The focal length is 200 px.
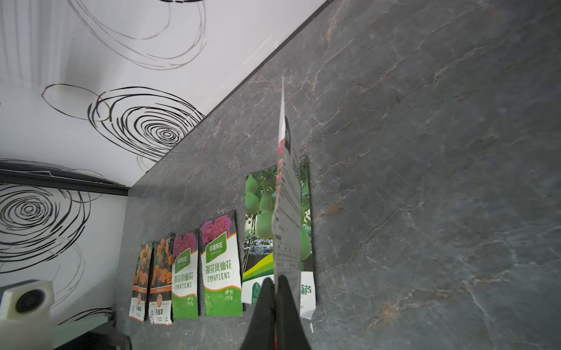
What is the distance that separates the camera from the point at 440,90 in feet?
0.592

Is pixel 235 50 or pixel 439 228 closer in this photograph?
pixel 439 228

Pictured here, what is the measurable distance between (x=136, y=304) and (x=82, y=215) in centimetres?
43.4

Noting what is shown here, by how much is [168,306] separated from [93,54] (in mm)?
482

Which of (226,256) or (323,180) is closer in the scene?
(323,180)

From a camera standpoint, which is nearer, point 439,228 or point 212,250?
point 439,228

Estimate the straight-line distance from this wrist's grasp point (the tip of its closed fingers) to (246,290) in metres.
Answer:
0.213

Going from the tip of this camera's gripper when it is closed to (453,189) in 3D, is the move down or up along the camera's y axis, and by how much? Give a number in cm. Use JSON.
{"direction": "up", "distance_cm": 3.9}

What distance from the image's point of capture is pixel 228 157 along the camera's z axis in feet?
1.250

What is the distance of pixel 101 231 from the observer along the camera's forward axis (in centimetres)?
74.6

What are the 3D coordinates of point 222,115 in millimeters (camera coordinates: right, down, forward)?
(-114, -120, 426)

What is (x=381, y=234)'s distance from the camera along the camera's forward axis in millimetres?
190

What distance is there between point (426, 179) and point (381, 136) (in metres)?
0.057

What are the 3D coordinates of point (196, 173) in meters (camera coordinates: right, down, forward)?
(-0.182, -0.001, 0.454)

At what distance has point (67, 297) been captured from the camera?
2.082 feet

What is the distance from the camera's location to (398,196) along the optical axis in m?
0.186

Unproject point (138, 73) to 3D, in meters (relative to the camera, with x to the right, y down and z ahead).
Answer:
(-0.285, -0.195, 0.408)

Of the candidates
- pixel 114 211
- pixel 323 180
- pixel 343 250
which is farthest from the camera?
pixel 114 211

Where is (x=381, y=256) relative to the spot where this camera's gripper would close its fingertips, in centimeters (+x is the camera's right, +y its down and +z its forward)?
(10.1, 2.2, 9.1)

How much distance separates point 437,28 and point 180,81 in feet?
1.449

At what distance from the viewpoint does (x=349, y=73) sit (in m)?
0.246

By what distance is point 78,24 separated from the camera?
1.047 feet

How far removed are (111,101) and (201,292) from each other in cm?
45.5

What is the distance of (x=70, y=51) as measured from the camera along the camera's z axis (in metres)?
0.353

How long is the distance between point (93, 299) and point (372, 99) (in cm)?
98.8

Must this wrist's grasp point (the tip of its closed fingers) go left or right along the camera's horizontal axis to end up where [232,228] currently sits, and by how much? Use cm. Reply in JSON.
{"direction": "left", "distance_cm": 7.2}

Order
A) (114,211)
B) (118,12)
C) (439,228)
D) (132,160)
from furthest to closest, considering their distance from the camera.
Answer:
(114,211)
(132,160)
(118,12)
(439,228)
